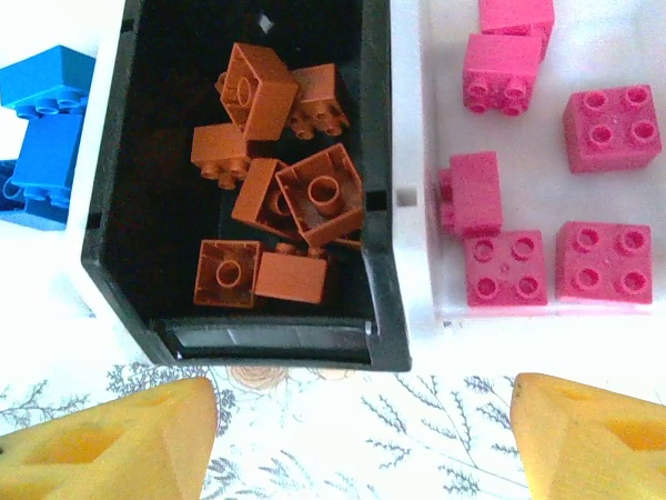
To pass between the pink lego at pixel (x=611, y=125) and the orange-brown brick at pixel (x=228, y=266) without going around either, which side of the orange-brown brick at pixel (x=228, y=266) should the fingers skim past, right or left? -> right
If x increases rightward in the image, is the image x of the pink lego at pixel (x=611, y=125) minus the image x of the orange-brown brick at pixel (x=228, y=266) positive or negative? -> positive
